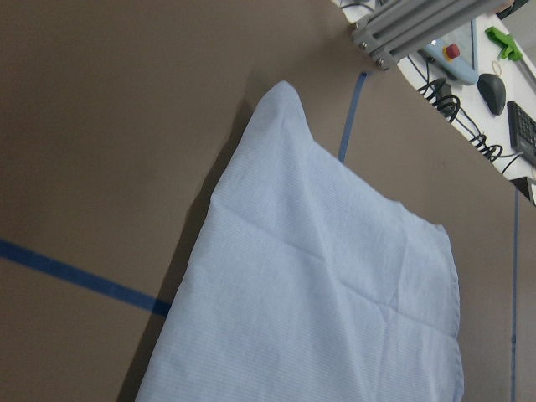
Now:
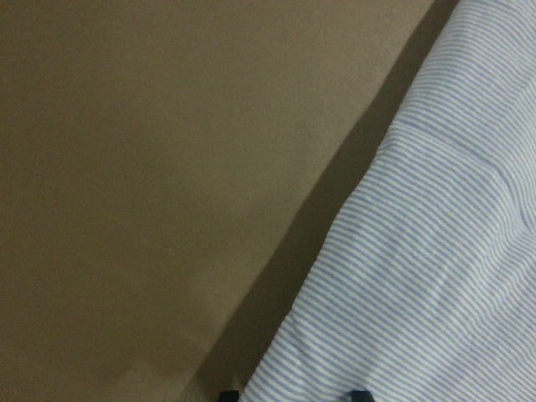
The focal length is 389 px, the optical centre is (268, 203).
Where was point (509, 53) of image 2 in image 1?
out of view
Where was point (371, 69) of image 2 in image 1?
out of view
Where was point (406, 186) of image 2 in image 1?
out of view
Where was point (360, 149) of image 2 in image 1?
out of view
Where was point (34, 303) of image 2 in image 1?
out of view
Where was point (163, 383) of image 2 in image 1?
out of view
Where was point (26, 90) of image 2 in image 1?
out of view
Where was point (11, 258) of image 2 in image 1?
out of view
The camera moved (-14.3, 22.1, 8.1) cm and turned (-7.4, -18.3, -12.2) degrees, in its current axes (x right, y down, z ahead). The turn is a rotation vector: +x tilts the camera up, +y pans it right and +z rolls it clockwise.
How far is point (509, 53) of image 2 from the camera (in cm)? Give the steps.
Same point in image 1: out of view, so can't triangulate
Estimated depth ≈ 17.1 cm
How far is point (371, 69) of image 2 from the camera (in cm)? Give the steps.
Same point in image 1: out of view, so can't triangulate
Estimated depth ≈ 17.8 cm
